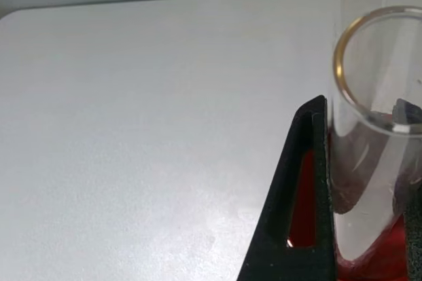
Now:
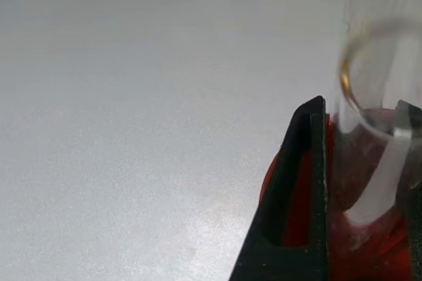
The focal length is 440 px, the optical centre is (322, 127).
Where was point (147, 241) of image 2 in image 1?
[171, 231]
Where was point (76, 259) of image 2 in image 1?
[108, 248]
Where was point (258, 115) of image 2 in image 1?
[268, 117]
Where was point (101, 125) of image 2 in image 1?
[126, 128]
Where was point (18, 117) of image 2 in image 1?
[49, 121]
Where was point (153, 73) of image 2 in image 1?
[171, 80]
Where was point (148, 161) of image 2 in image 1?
[169, 160]
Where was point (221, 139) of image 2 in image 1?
[234, 139]
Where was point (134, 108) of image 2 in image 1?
[155, 112]
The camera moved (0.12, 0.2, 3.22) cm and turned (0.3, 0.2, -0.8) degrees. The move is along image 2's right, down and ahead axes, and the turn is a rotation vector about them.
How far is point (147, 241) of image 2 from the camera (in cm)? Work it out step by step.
Same point in image 1: (171, 231)
Lens distortion: small
Without the rotation = (171, 231) rotated by (-0.3, -0.2, 0.8) degrees = (168, 231)
Disparity in x = 168 - 147 = 21 px
Pixels from centre = 168 - 322 = -154 px
Depth = (focal length * move right - pixels from centre * move ahead) / disparity = (440 * 0.12 - (-154) * 3.22) / 21 = (52.8 - (-495.88)) / 21 = 548.68 / 21 = 26.1 cm
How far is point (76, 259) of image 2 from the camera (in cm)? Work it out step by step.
Same point in image 1: (108, 248)
Lens distortion: small
Without the rotation = (108, 248) rotated by (-0.3, -0.2, 0.8) degrees = (104, 248)
Disparity in x = 104 - 76 = 28 px
Pixels from centre = 104 - 322 = -218 px
Depth = (focal length * move right - pixels from centre * move ahead) / disparity = (440 * 0.12 - (-218) * 3.22) / 28 = (52.8 - (-701.96)) / 28 = 754.76 / 28 = 27.0 cm
